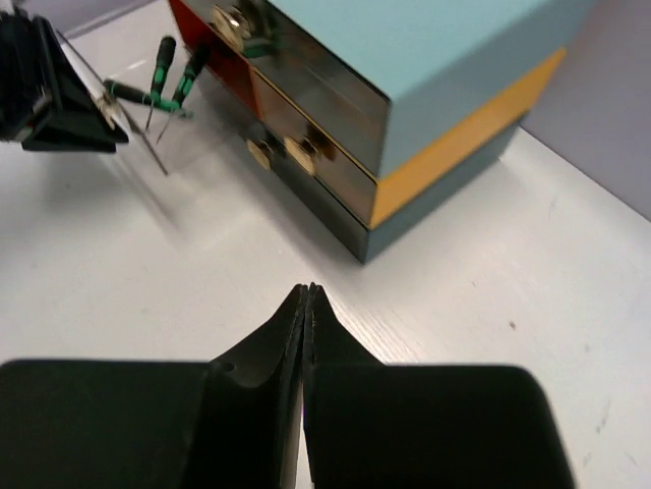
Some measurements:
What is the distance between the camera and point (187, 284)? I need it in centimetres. About 42.2 cm.
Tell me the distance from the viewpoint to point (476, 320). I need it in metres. 0.404 m, roughly.
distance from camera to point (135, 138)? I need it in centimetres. 51.2 cm.
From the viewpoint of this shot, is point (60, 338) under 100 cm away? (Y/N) Y
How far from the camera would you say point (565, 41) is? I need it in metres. It's roughly 0.337 m from the lens.
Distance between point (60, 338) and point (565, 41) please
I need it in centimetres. Somewhere around 54.6 cm.
